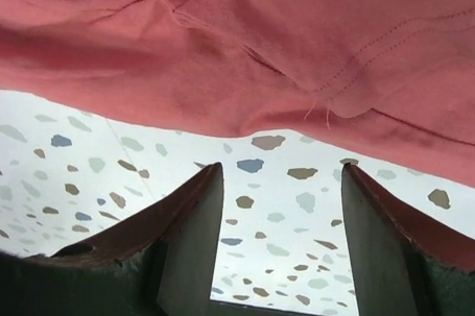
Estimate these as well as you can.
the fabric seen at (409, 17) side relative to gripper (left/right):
right
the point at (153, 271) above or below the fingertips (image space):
below
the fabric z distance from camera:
14.6 cm
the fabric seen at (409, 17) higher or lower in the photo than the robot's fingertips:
higher
